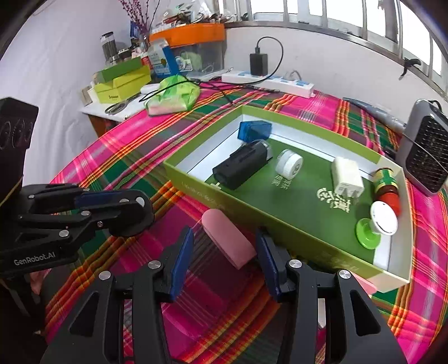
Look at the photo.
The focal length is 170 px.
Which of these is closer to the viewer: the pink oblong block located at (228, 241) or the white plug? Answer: pink oblong block
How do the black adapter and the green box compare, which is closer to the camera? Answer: green box
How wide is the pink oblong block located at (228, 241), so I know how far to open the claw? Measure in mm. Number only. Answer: 19
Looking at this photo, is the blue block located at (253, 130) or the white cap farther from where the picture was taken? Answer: blue block
